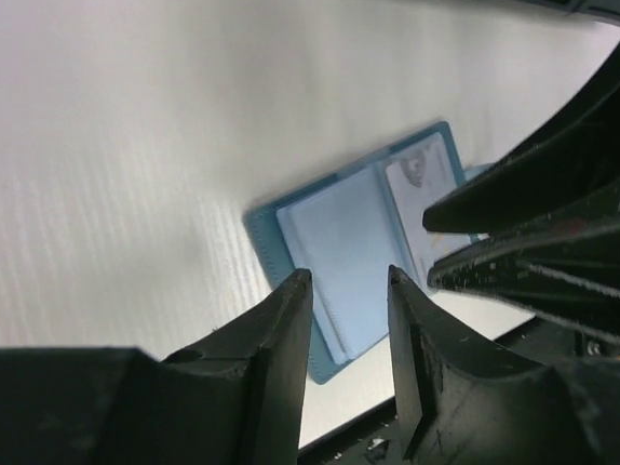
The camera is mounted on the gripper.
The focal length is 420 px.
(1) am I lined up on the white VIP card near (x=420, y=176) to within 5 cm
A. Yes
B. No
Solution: B
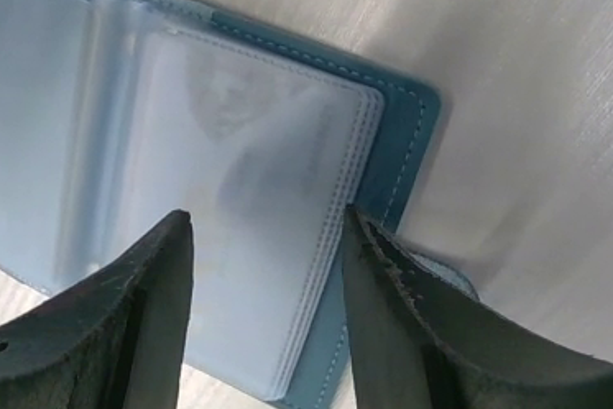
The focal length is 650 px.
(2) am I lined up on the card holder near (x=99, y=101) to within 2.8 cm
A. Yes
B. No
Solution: B
